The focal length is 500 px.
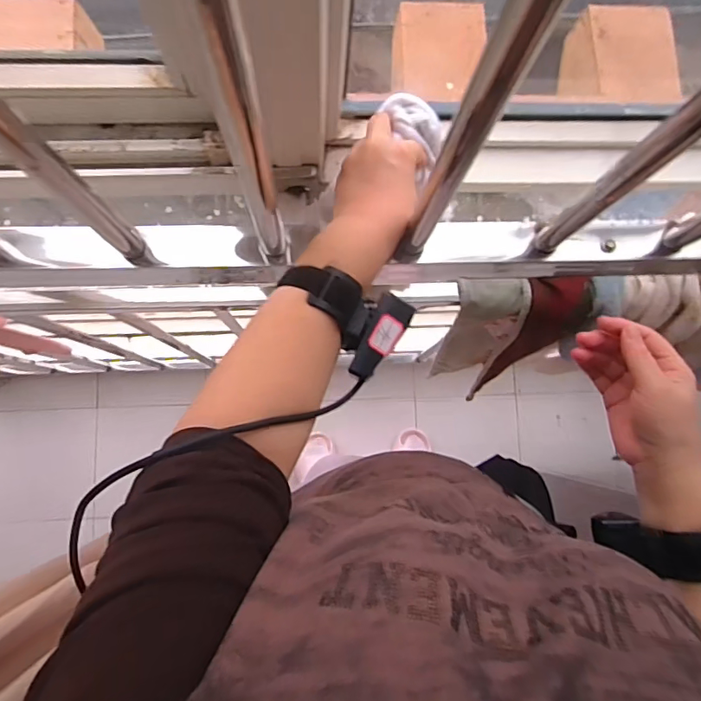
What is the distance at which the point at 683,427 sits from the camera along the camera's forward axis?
0.399m

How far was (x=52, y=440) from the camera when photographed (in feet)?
4.668

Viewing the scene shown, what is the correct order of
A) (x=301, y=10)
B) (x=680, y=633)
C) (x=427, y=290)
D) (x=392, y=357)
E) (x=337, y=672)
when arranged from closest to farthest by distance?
1. (x=337, y=672)
2. (x=680, y=633)
3. (x=301, y=10)
4. (x=427, y=290)
5. (x=392, y=357)

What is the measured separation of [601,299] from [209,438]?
51.9 cm

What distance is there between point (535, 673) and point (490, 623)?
0.098 ft

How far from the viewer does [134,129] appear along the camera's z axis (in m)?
0.495

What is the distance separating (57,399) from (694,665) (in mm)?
1524

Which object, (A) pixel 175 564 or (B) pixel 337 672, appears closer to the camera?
(B) pixel 337 672

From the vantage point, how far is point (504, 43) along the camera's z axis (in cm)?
21.0

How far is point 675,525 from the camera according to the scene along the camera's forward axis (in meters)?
0.394

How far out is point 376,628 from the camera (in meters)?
0.209

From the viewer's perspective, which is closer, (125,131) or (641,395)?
(641,395)

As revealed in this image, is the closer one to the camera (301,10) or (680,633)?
(680,633)

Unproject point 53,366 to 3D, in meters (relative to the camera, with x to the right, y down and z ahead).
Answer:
(-0.732, 0.039, 1.238)

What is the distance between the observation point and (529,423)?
4.779 ft

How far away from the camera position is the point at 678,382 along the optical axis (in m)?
0.406

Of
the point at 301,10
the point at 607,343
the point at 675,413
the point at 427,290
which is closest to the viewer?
the point at 301,10

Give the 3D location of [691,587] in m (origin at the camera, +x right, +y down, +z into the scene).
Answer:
(0.260, 0.181, 0.384)

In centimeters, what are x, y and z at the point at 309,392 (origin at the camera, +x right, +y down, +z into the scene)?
(-2.9, 3.0, 35.9)

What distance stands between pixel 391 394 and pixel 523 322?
81.9cm

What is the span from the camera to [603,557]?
27.5 centimetres

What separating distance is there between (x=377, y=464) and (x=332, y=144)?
32.0 centimetres

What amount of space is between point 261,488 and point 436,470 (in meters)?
0.221
